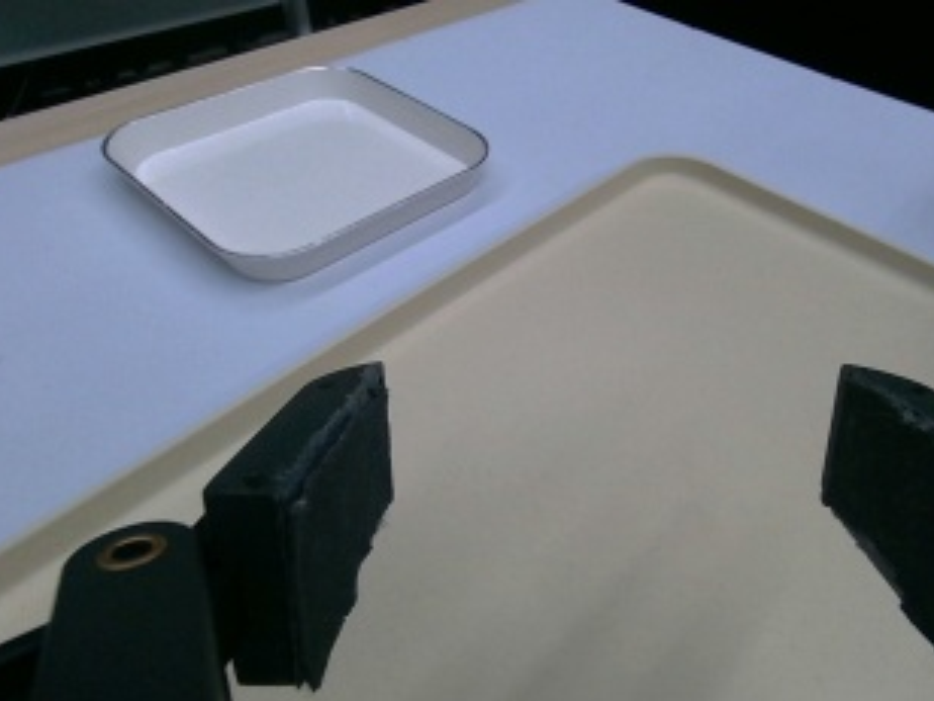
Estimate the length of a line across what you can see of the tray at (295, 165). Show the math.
Physical span ≈ 15.5 cm
Opposite edges: (173, 212), (460, 124)
Apparent span = sqrt((460 - 173)^2 + (212 - 124)^2) = 300 px
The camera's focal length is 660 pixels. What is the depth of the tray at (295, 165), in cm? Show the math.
Distance from the camera = focal length * physical span / apparent span = 660 * 15.5 / 300 = 34.1 cm
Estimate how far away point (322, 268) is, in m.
0.305
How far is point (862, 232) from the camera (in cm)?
32.9
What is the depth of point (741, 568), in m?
0.213
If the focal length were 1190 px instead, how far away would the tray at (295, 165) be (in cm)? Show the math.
Distance from the camera = focal length * physical span / apparent span = 1190 * 15.5 / 300 = 61.5 cm
